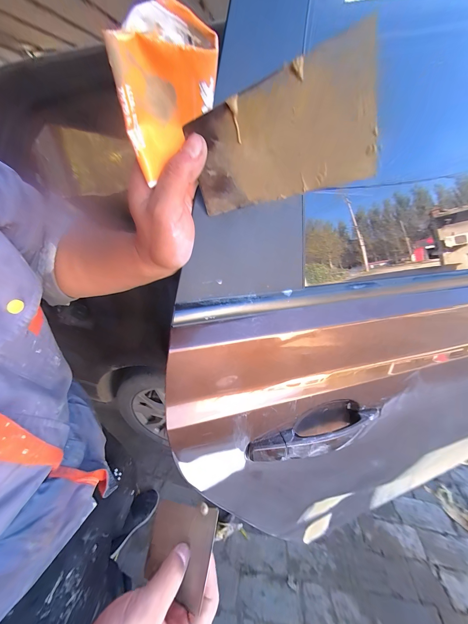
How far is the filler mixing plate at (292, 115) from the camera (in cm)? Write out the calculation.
Edges: (185, 132), (376, 83)
Physical size: about 14.4 cm
Size in pixels = sqrt((376 - 185)^2 + (132 - 83)^2) = 197 px
Focal length: about 220 px
Depth = focal length * physical size / size in pixels = 220 * 14.4 / 197 = 16.1 cm
